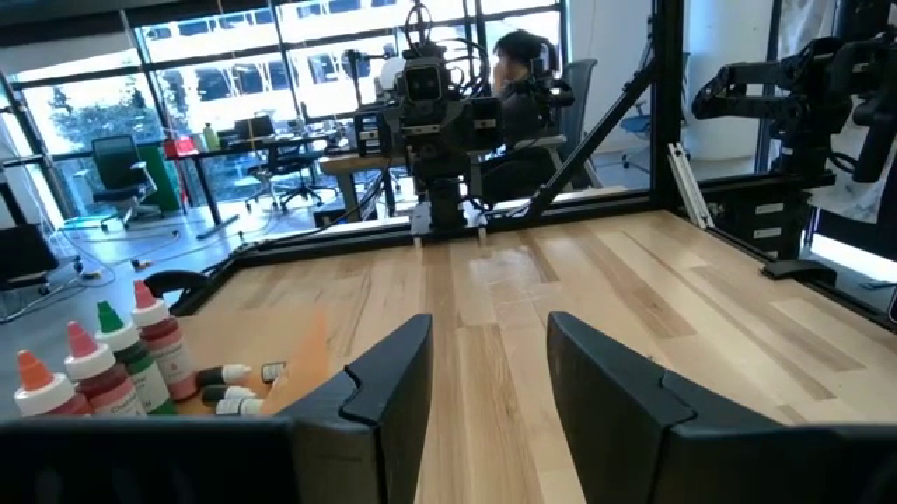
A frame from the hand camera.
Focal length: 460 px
Does the TCP fall short of the white cap at 38,401 after 7.5 cm along its heading?
[1] Yes [2] No
-> [1]
Does the white cap at 38,401 lie left or right of the jaws?
[1] right [2] left
-> [2]
Vertically, in the gripper's view, how far is the white cap at 38,401 from the jaws' center line?
[1] up 12.8 cm [2] down 12.8 cm
-> [2]
